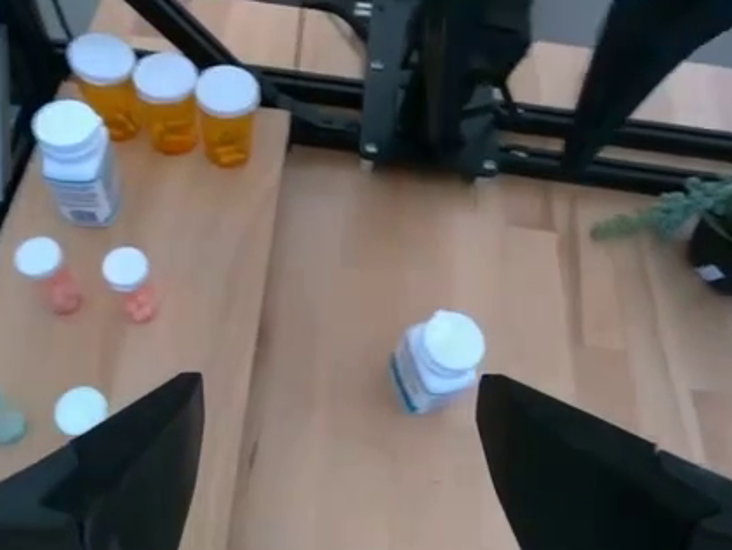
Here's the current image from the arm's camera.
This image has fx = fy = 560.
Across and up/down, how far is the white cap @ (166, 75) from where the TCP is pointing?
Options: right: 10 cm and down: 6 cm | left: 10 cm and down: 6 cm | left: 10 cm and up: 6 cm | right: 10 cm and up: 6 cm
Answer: left: 10 cm and up: 6 cm
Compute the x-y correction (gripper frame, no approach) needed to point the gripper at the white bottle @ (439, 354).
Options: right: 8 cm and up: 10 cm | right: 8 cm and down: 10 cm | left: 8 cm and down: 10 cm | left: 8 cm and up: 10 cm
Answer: right: 8 cm and down: 10 cm
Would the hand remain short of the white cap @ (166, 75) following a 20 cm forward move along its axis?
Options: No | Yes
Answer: Yes
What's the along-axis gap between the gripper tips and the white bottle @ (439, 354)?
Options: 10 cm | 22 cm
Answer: 22 cm
